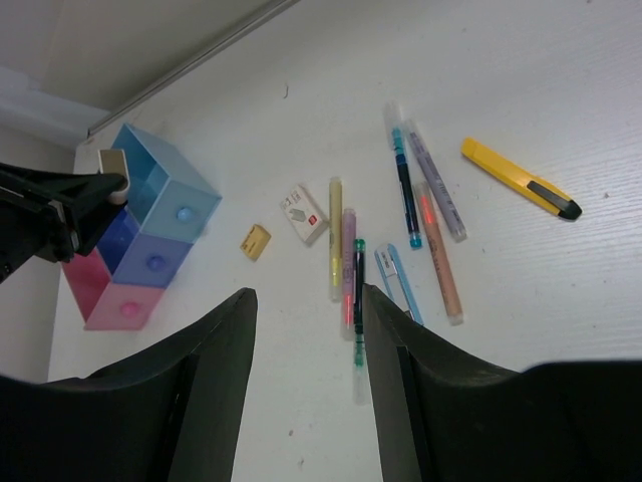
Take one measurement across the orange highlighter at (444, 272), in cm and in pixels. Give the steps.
Actual size ≈ 12.0 cm
Edges: (420, 183), (458, 325)
Size in pixels = √((458 - 420)² + (325 - 183)²) = 147 px
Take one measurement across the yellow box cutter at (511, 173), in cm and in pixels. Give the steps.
Actual size ≈ 10.1 cm
Edges: (462, 143), (578, 215)
Size in pixels = √((578 - 462)² + (215 - 143)²) = 137 px
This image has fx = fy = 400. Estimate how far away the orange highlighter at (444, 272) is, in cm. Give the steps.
Depth = focal length × actual size / size in pixels = 400 × 12.0 / 147 = 32.7 cm
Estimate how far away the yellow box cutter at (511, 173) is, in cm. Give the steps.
Depth = focal length × actual size / size in pixels = 400 × 10.1 / 137 = 29.5 cm
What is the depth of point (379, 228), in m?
0.358
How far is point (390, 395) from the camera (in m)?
0.091
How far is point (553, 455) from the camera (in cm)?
3.3
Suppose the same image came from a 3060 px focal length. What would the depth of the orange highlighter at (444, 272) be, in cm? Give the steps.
Depth = focal length × actual size / size in pixels = 3060 × 12.0 / 147 = 249.8 cm
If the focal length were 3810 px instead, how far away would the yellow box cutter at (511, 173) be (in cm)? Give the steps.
Depth = focal length × actual size / size in pixels = 3810 × 10.1 / 137 = 280.9 cm
